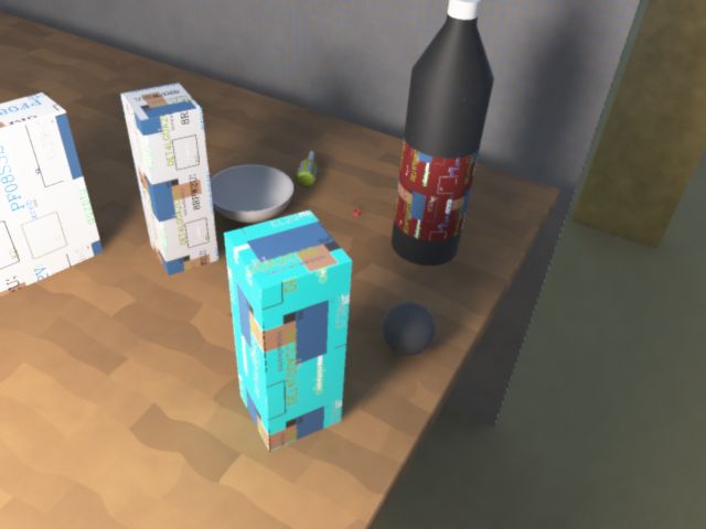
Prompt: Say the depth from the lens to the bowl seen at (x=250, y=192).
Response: 0.871 meters.

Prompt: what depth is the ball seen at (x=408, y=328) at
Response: 0.626 meters.

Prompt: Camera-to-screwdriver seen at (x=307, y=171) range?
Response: 0.882 meters.

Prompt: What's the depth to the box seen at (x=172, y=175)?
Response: 0.661 meters.

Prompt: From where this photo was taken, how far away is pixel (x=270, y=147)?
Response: 0.980 meters.

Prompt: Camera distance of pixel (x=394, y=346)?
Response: 0.638 meters.

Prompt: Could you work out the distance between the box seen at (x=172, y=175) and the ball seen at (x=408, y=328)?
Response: 0.298 meters.

